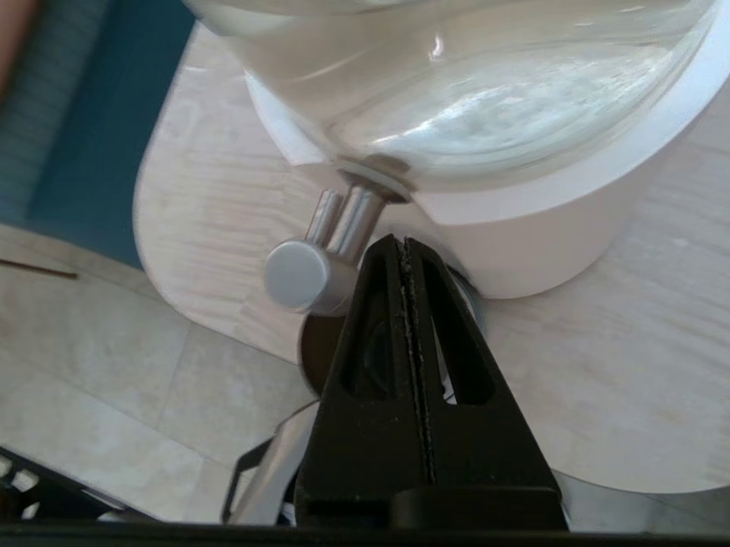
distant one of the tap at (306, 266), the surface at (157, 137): the surface at (157, 137)
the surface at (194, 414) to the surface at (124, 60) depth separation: 11.7 inches
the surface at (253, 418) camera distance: 50.7 inches
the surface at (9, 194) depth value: 40.0 inches
